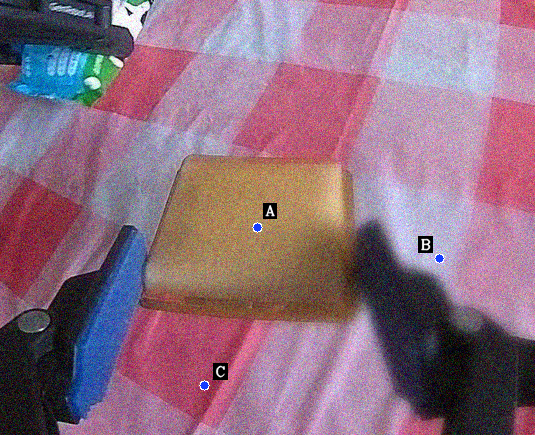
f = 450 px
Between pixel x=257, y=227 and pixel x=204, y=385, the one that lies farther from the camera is pixel x=204, y=385.
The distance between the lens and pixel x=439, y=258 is 0.156 meters.
